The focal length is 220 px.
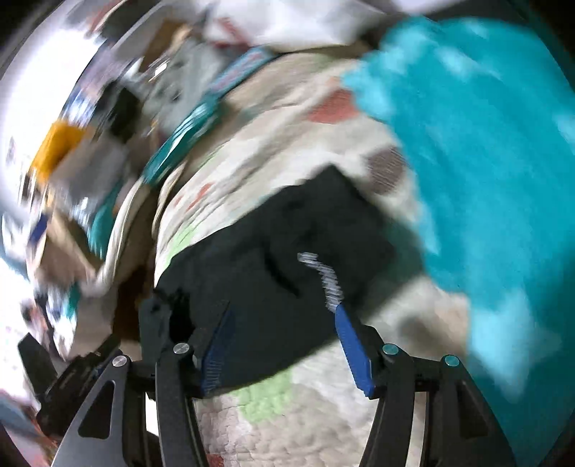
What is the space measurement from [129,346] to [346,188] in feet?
4.41

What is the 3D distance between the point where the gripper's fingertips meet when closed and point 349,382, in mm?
82

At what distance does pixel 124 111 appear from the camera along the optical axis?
0.70 meters

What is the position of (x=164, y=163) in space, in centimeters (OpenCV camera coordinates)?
(-34.5, -24.1, 53.7)

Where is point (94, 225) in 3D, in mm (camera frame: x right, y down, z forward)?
(-670, -77, 563)

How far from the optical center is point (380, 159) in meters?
0.22

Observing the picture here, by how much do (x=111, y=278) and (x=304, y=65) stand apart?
94.3 cm

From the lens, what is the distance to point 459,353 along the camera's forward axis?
103 mm

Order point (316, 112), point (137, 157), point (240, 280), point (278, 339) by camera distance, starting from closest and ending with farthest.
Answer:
point (278, 339)
point (240, 280)
point (316, 112)
point (137, 157)

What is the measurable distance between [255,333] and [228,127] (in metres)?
0.53

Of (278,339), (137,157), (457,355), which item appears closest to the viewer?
(457,355)

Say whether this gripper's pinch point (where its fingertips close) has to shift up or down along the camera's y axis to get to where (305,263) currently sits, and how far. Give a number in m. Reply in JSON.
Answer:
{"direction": "up", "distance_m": 0.023}

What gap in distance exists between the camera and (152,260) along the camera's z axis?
1.37m

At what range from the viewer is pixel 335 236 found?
7.02 inches

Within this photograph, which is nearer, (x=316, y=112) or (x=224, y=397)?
(x=224, y=397)

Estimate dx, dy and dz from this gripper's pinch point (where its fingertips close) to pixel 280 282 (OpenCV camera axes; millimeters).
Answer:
(-5, -5, 73)

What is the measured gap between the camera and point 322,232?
18.6 centimetres

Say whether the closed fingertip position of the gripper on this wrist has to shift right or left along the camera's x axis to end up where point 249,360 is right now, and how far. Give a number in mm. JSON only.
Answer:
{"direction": "left", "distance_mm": 34}

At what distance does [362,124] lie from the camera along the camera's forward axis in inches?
10.03

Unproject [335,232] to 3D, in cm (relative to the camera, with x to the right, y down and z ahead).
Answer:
(4.2, -1.3, 17.9)

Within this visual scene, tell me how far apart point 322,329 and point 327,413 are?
0.234 feet

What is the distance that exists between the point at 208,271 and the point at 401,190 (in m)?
0.24

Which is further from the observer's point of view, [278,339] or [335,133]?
[335,133]

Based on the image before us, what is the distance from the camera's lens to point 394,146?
214 millimetres

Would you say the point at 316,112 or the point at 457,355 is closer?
the point at 457,355

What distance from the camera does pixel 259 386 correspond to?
17.8cm

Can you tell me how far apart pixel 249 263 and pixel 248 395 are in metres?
0.14
